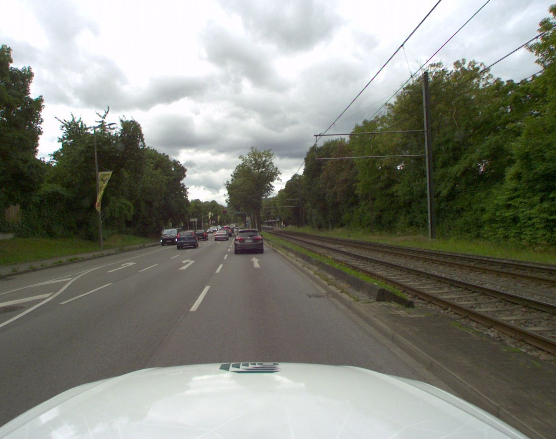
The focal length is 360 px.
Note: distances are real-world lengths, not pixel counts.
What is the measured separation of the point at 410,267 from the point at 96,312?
32.7 ft

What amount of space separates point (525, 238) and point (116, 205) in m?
39.2

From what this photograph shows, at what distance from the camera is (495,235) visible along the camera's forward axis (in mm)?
20139

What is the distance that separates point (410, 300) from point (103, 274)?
34.5 ft

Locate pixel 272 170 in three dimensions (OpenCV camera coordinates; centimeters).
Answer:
(-137, -885, 6699)

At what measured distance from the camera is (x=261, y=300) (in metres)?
7.62

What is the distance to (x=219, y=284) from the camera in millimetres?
9751

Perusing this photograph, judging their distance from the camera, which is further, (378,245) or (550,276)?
(378,245)

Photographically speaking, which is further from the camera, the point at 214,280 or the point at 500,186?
the point at 500,186

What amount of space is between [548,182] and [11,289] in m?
21.6

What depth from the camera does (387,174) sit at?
32.3 m

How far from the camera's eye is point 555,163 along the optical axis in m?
15.9

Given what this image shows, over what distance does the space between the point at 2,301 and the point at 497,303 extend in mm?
10914

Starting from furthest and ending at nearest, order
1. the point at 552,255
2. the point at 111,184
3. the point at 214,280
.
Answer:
the point at 111,184 > the point at 552,255 > the point at 214,280

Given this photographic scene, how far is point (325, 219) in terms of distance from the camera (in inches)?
2556

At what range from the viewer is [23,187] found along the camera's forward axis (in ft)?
67.9

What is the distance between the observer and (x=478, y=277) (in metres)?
10.8

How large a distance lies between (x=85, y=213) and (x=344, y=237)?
1060 inches

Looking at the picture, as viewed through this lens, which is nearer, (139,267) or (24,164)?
(139,267)

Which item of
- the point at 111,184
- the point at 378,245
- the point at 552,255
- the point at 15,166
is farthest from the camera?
the point at 111,184

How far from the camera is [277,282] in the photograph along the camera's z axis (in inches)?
405

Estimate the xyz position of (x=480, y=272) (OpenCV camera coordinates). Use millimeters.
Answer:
(6229, 1632, 11959)

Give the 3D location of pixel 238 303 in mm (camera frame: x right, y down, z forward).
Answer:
(-838, 1682, 7255)
